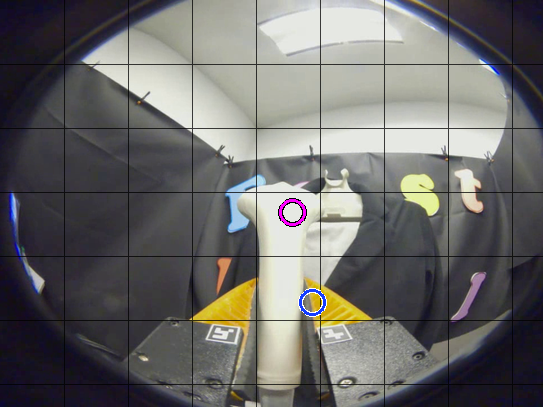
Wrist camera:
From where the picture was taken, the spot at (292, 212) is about 14.0 cm away.
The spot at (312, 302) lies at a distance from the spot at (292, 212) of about 7.7 cm.
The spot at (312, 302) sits 9.2 cm from the camera.
